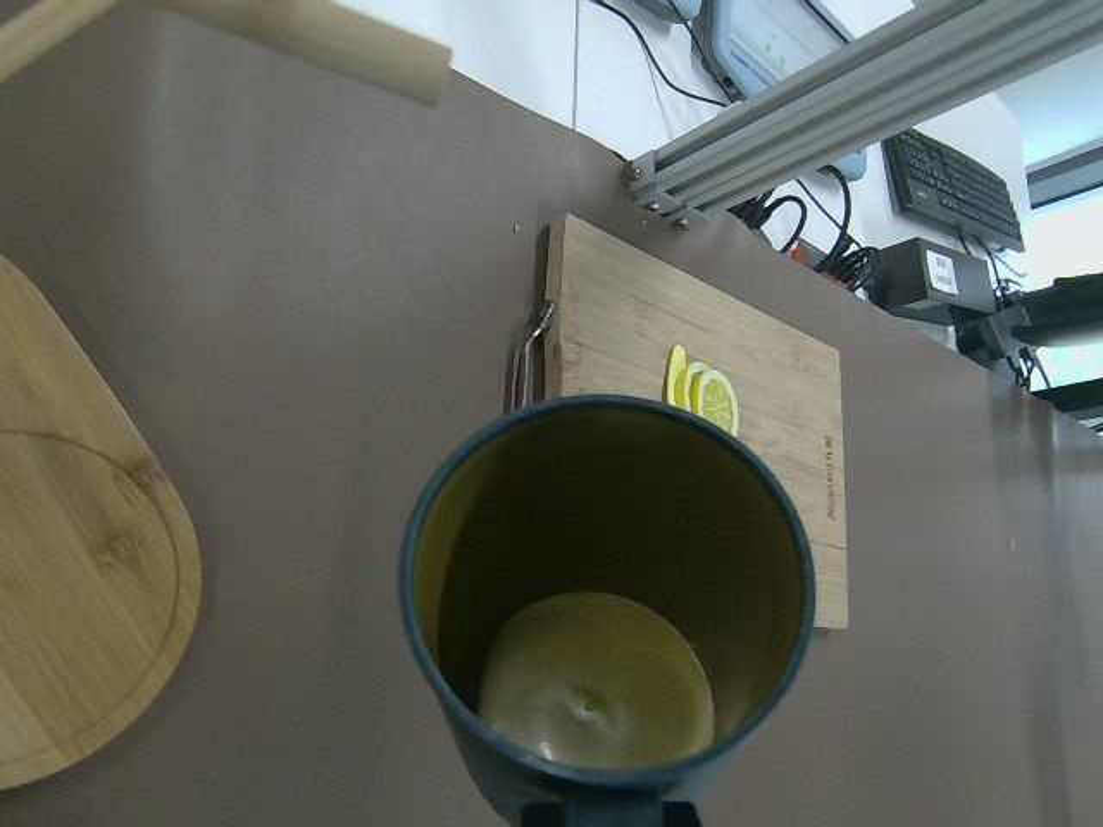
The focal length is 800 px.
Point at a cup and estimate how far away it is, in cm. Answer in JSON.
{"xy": [607, 586], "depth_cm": 21.8}
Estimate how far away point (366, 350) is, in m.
0.418
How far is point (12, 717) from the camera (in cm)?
28.5
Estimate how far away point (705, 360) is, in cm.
58.7
